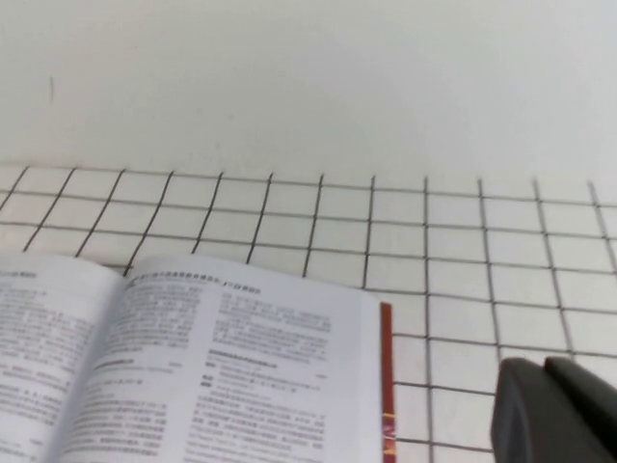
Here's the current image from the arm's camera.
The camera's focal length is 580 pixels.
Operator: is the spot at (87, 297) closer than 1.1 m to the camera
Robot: Yes
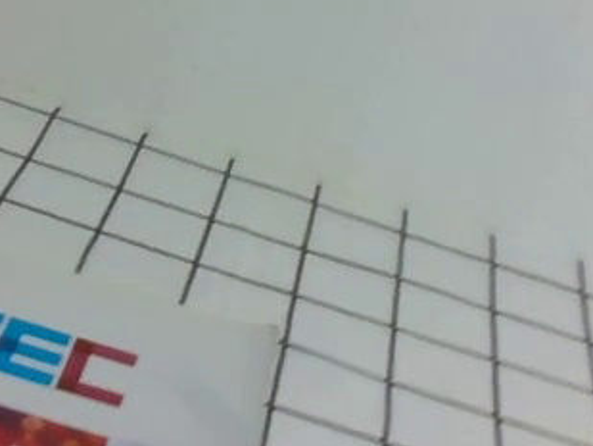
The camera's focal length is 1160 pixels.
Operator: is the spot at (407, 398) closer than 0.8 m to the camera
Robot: Yes
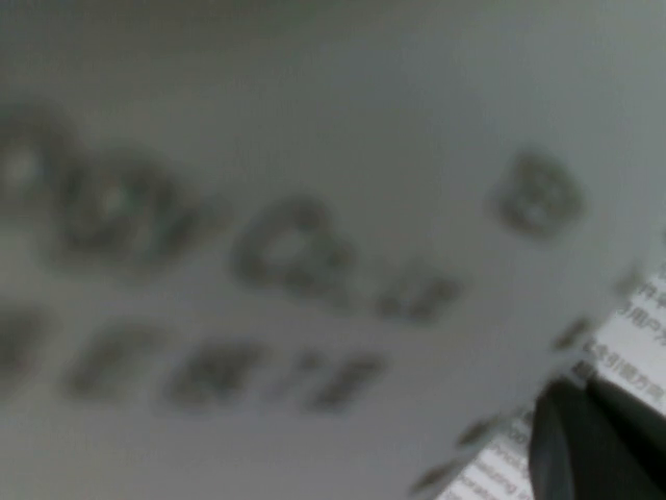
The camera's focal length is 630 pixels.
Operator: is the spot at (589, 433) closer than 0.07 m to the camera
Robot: No
